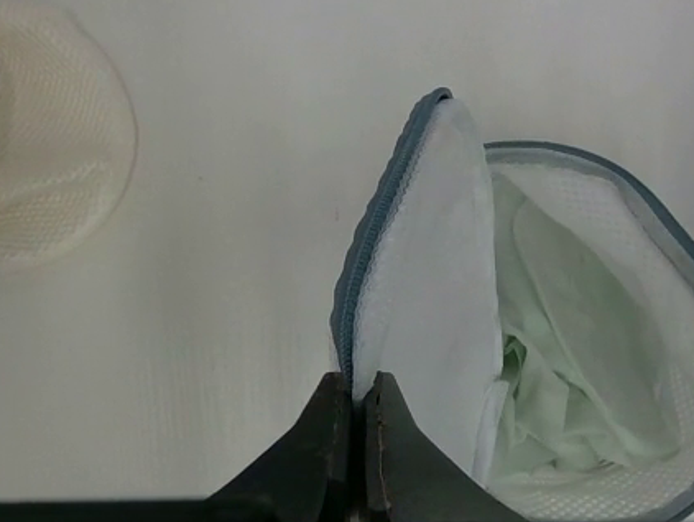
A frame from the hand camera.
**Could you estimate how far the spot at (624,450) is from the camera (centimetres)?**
~27.8 cm

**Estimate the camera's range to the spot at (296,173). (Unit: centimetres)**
~39.5 cm

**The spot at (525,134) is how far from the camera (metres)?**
~0.398 m

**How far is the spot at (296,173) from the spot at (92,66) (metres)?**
~0.136 m

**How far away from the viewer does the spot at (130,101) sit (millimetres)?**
~399 mm

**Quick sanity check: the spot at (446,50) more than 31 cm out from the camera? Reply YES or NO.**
YES

